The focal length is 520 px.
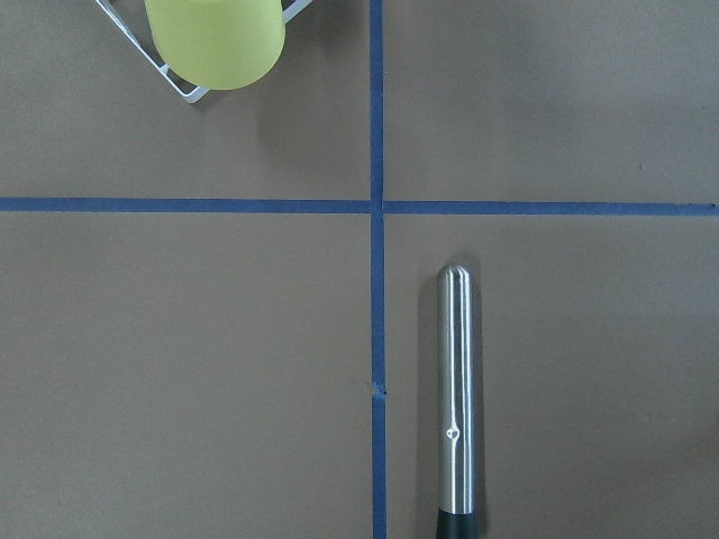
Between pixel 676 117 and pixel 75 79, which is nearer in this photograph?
pixel 75 79

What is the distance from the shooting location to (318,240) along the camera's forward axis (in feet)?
1.251

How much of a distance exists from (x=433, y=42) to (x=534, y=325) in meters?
0.226

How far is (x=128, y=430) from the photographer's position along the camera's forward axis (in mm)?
367

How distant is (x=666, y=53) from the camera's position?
15.99 inches

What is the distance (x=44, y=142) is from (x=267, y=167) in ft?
0.517

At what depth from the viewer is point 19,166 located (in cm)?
36.7

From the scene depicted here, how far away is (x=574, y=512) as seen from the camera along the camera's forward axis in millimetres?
390

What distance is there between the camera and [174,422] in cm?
36.9

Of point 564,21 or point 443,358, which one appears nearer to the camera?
point 443,358

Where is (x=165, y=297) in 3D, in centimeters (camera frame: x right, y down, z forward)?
(-13.8, 1.7, 37.2)

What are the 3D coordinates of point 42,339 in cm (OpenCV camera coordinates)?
(-22.2, 4.7, 36.4)

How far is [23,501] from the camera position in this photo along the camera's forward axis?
36.0 cm

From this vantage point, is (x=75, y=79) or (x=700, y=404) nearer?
(x=75, y=79)

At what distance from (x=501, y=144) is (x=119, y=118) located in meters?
0.279

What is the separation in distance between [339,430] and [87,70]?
316mm

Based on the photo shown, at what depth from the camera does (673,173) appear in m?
0.404

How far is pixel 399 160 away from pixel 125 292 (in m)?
0.219

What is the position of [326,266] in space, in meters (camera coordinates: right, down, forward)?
(-0.025, -0.004, 0.381)

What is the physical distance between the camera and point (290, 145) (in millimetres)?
382

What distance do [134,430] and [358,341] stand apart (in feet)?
0.557
